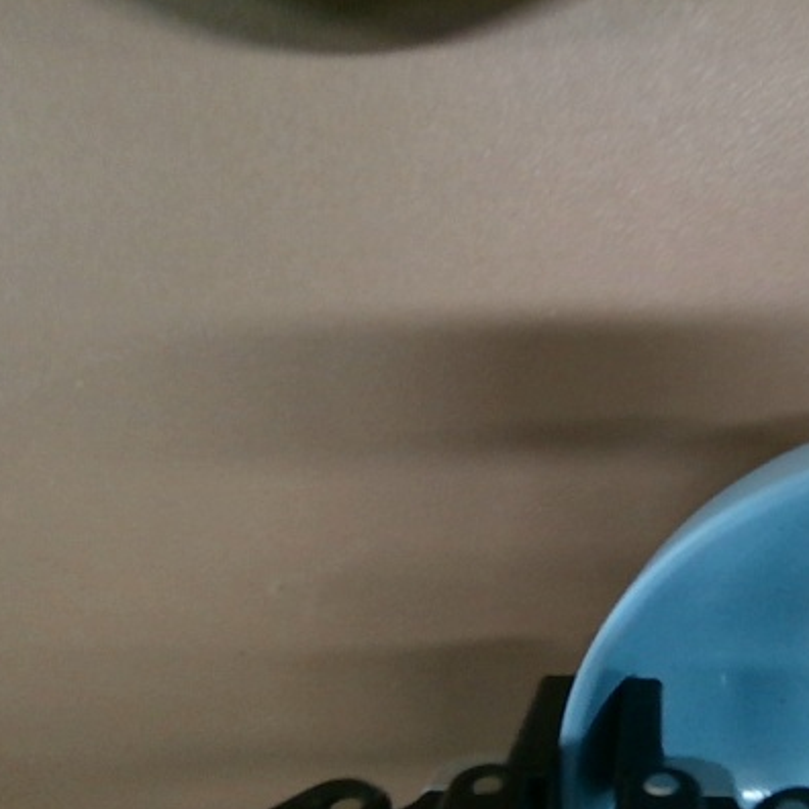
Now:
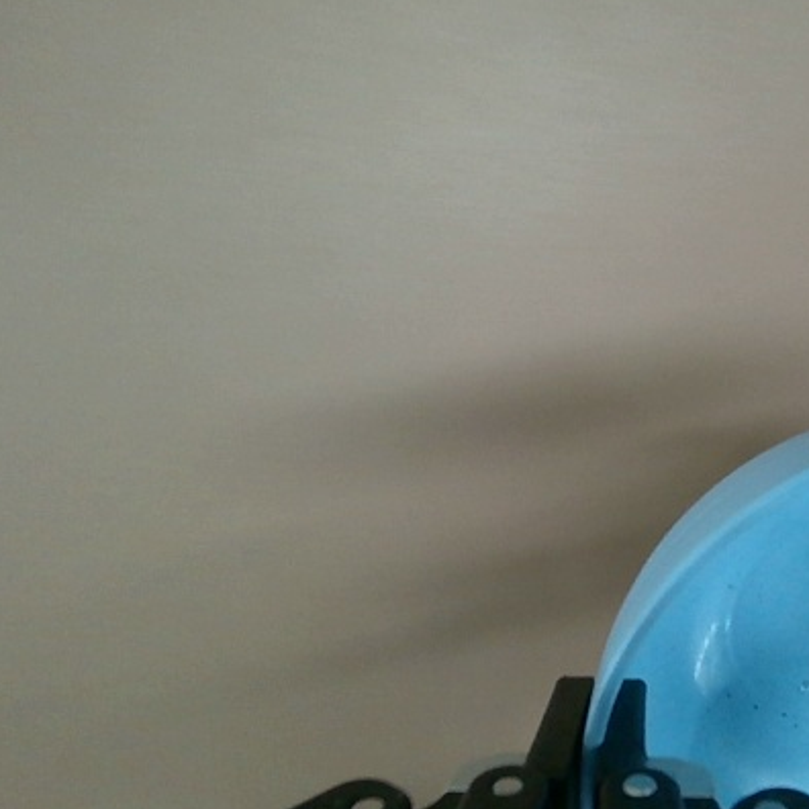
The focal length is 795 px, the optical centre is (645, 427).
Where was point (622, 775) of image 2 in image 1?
on the gripper
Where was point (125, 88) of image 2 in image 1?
out of view
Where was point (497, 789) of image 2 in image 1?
on the gripper
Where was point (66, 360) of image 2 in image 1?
out of view
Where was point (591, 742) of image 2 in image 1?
on the gripper
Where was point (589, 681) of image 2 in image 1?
on the gripper
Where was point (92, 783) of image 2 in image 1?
out of view
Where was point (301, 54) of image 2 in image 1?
out of view
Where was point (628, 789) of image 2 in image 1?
on the gripper
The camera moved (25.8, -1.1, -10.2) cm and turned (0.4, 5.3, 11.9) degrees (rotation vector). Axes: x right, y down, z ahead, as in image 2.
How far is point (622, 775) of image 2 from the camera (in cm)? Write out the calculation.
In image 1: it moves with the camera, so can't triangulate
Estimated depth ≈ 12.1 cm
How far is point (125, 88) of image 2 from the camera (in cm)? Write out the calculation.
In image 1: out of view, so can't triangulate
Estimated depth ≈ 25.7 cm
